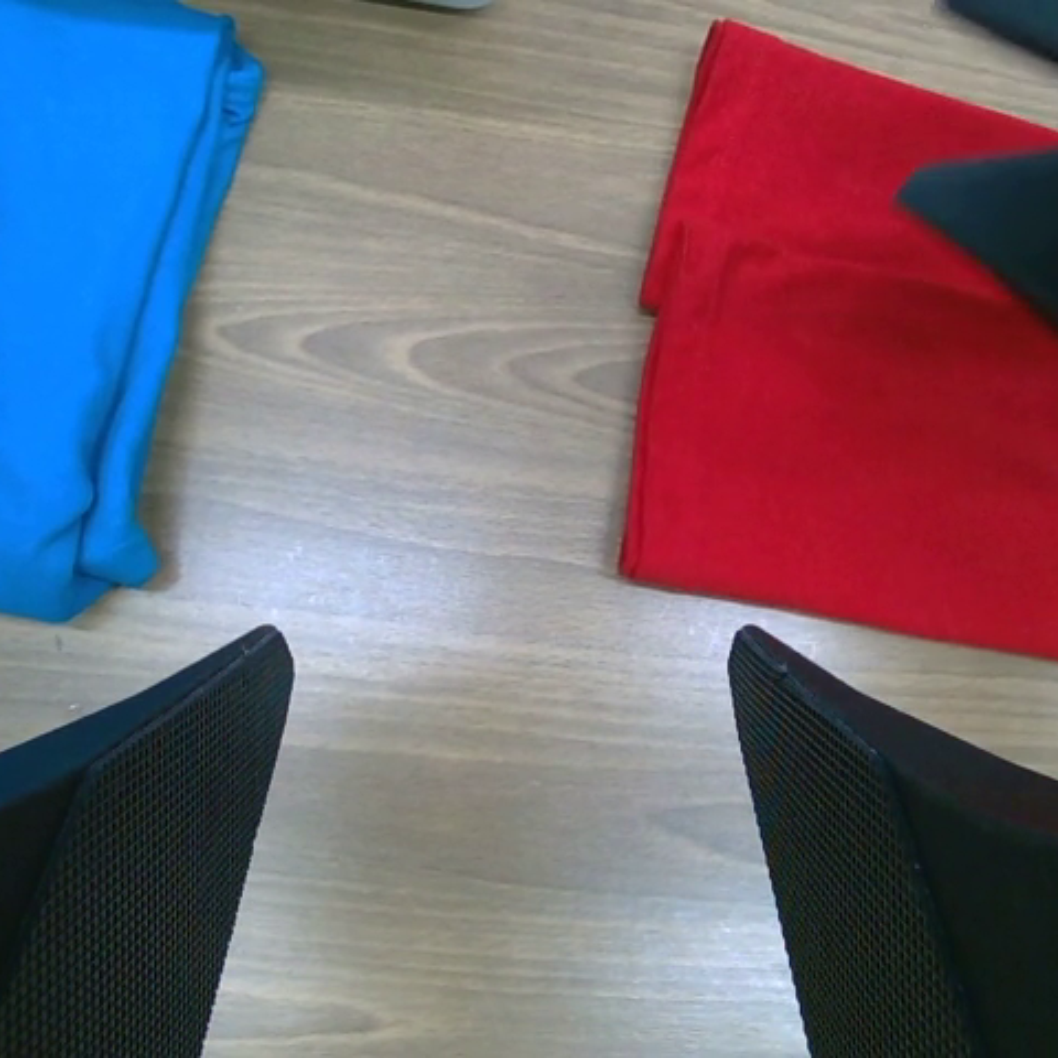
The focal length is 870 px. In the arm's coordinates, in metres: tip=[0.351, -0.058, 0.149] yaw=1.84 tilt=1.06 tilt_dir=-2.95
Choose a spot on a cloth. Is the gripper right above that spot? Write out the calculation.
Cloth: pixel (34, 166)
Where the gripper would land: (464, 670)
Error right in the picture ≈ -0.136 m
Error up in the picture ≈ 0.152 m
Picture right, in the arm's axes = (cos(yaw), sin(yaw)) = (cos(1.84), sin(1.84)) = (-0.266, 0.964)
Picture up, in the arm's axes = (-sin(yaw), cos(yaw)) = (-0.964, -0.266)
Move = error right × picture right + error up × picture up = -0.136 × (-0.266, 0.964) + 0.152 × (-0.964, -0.266) = (-0.110, -0.172) m
New position = tip + move = (0.351, -0.058) + (-0.110, -0.172) = (0.241, -0.230) m
Distance to move = √((-0.110)² + (-0.172)²) = 0.204 m
Lined up (within 0.02 m)? 0.204 ≥ 0.02, so no
